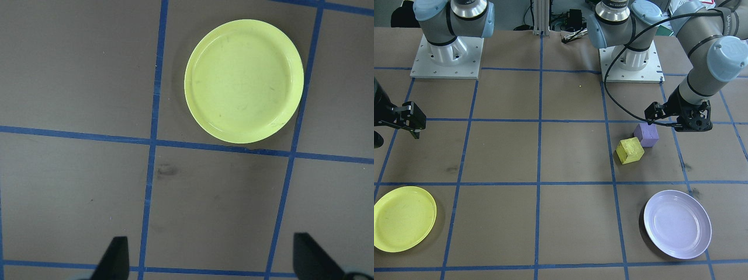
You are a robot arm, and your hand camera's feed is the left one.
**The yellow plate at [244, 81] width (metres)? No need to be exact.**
0.19 m

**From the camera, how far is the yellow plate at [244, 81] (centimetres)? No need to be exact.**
42 cm

